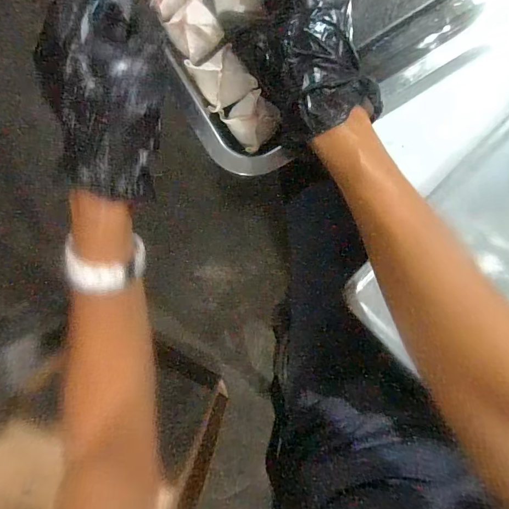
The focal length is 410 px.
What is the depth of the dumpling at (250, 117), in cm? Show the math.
Edges: (234, 138), (272, 104)
Physical size: about 4.0 cm
Size in pixels = sqrt((272 - 234)^2 + (138 - 104)^2) = 51 px
Depth = focal length * physical size / size in pixels = 410 * 4.0 / 51 = 32.2 cm
